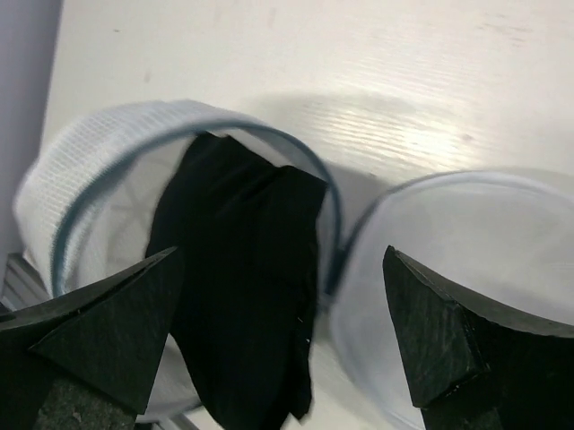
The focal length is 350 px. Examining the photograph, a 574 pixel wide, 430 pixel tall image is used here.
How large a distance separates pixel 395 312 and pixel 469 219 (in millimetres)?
109

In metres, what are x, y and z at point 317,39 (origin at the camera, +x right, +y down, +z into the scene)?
(0.017, -0.131, 0.266)

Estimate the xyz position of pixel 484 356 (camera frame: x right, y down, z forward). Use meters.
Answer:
(0.038, 0.029, 0.069)

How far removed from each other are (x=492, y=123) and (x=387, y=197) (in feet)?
0.249

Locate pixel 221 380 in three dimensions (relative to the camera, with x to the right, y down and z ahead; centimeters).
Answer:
(-3.9, 9.1, 19.0)

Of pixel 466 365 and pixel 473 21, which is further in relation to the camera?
pixel 473 21

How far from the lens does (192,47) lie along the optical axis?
0.337 m

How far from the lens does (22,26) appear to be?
0.478 meters

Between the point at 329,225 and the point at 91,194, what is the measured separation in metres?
0.150

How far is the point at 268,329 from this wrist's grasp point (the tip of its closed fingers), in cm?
6.1

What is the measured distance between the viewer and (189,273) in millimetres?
198

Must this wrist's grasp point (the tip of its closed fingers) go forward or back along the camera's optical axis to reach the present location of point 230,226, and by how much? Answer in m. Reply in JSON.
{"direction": "forward", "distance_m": 0.052}

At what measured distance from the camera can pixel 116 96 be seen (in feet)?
1.328

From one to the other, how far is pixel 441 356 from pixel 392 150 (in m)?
0.168

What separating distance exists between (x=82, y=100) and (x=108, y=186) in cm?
36.3

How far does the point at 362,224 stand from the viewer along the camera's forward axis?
0.809 ft

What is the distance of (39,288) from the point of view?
0.505 metres

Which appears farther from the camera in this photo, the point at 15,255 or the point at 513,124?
the point at 15,255

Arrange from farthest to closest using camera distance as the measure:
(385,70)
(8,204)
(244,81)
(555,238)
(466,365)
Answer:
(8,204), (244,81), (385,70), (555,238), (466,365)

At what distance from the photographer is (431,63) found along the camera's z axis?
22.2 centimetres

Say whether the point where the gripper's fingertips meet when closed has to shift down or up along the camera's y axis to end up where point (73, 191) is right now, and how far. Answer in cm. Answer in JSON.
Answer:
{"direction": "up", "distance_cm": 2.9}

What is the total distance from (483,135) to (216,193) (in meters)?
0.161

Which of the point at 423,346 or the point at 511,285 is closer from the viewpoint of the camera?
the point at 423,346

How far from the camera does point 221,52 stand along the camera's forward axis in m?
0.318

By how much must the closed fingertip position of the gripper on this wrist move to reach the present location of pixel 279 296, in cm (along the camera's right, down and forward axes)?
(-0.3, 2.7, 4.6)

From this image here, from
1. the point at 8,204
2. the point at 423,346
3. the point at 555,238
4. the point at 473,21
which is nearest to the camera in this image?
the point at 423,346

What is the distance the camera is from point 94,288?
0.098m
